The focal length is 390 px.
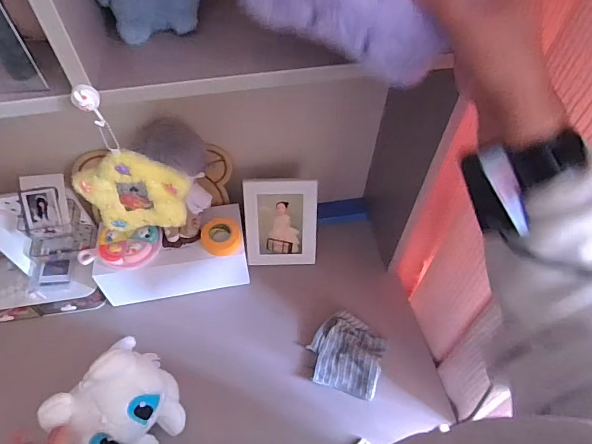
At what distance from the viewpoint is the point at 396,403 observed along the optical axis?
67.3cm

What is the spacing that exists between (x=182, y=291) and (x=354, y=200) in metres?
0.440

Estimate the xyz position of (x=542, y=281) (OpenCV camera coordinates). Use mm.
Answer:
(191, 47, 317)

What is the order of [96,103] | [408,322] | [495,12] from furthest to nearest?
[408,322] → [96,103] → [495,12]

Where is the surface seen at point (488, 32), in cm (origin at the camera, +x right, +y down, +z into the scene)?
(13.8, -13.7, 29.0)

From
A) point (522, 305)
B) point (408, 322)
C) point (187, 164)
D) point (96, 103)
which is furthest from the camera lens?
point (408, 322)

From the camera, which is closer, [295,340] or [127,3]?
[127,3]

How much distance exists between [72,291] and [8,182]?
24.1 cm

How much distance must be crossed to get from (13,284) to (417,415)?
76.7cm

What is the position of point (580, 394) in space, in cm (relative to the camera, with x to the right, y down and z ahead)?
(19.2, 11.7, 27.7)

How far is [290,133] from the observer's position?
0.837 meters

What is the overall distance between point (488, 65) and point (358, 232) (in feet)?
2.100

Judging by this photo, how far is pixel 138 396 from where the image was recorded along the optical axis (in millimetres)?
507

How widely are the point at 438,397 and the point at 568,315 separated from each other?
0.486 m

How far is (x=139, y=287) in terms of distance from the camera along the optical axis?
754mm

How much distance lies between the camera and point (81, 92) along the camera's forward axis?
1.251 ft

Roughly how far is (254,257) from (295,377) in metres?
0.256

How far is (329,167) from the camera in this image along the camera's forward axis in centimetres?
87.6

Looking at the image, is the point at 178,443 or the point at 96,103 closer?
the point at 96,103

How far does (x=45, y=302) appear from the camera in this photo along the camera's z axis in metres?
0.733

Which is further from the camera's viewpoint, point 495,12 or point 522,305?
point 522,305

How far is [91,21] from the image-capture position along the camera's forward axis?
0.414 metres

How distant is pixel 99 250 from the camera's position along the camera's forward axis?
0.708 meters
